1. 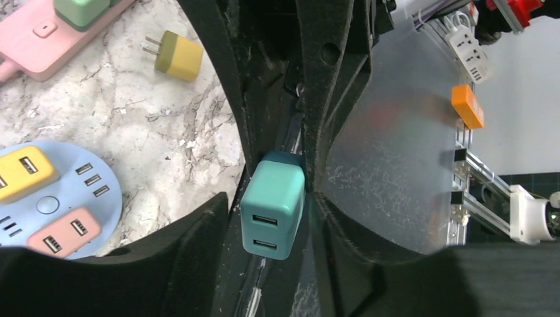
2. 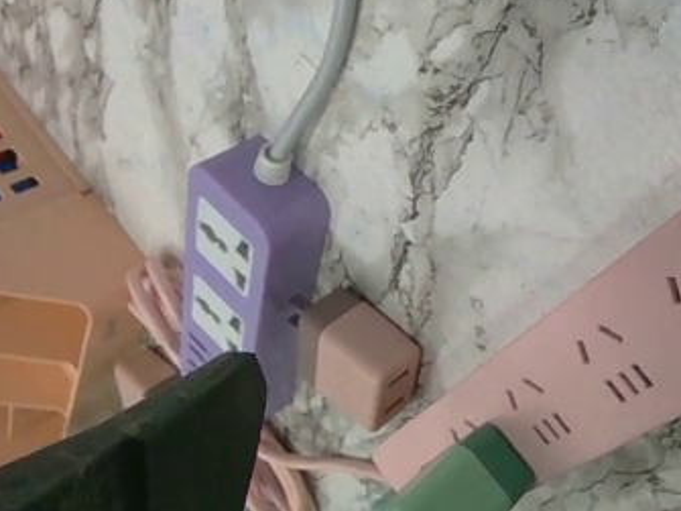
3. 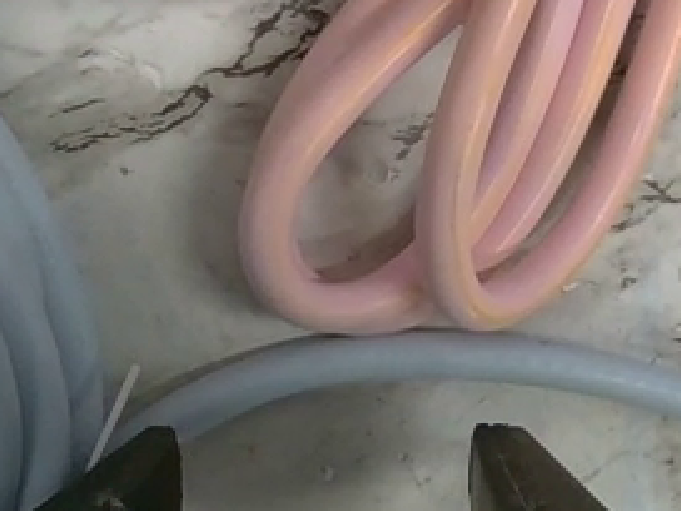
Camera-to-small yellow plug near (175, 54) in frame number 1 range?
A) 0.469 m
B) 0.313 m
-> B
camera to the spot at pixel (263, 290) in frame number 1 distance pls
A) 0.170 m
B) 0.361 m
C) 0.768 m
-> B
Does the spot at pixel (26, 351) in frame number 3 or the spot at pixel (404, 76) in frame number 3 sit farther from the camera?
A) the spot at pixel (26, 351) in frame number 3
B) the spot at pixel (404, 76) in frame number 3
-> B
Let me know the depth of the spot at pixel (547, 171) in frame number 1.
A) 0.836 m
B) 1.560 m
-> B
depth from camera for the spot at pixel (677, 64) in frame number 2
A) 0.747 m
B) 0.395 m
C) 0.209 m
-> C
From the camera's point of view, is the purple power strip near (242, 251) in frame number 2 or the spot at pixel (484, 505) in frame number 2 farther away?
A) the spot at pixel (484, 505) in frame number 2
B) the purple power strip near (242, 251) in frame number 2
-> B
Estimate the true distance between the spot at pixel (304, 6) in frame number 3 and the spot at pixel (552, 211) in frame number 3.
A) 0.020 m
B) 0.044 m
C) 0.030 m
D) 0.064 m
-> B
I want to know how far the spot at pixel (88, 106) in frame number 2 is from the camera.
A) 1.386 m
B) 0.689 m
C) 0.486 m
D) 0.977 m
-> C
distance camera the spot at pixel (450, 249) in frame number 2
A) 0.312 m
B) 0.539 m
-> A
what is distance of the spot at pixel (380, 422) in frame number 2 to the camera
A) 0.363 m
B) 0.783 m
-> A
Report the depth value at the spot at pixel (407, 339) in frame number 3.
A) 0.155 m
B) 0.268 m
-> A
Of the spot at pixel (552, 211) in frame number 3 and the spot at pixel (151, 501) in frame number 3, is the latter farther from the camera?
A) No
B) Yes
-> A
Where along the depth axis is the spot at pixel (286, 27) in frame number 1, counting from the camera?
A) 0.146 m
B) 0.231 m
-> A
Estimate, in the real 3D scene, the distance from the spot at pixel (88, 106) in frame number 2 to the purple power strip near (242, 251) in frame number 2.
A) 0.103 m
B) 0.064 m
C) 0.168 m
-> C
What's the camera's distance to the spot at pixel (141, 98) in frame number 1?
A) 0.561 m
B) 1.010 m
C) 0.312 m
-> C
